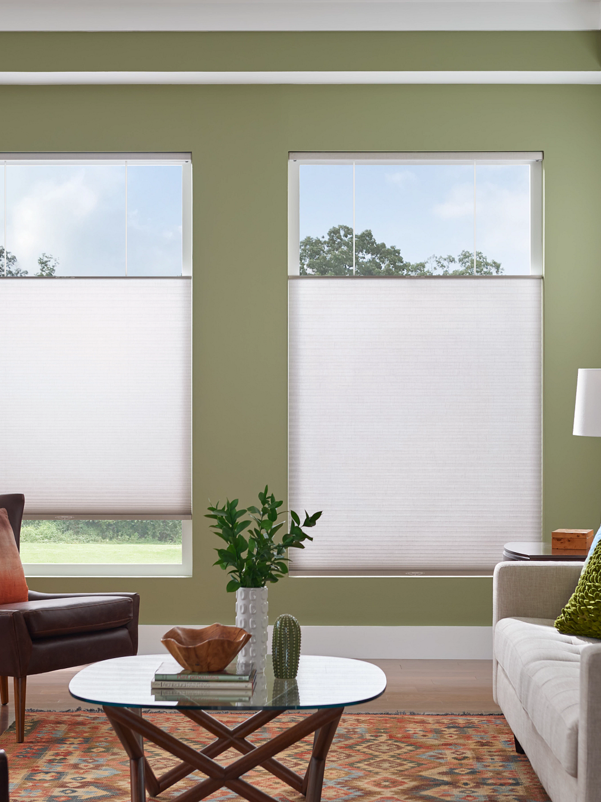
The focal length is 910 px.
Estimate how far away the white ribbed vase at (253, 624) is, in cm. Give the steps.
Endpoints: (258, 587), (257, 669)
True span ≈ 27.2 cm
Span in the image = √((258 - 257)² + (669 - 587)²) = 82 px
Depth = focal length · true span / span in the image = 910 · 27.2 / 82 = 301.9 cm
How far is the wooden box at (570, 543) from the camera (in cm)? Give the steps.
Endpoints: (551, 541), (592, 540)
True span ≈ 19.6 cm
Span in the image = √((592 - 551)² + (541 - 540)²) = 41 px
Depth = focal length · true span / span in the image = 910 · 19.6 / 41 = 435.0 cm
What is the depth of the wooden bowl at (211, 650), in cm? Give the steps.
Endpoints: (162, 643), (250, 635)
True span ≈ 27.5 cm
Span in the image = √((250 - 162)² + (643 - 635)²) = 88 px
Depth = focal length · true span / span in the image = 910 · 27.5 / 88 = 284.4 cm
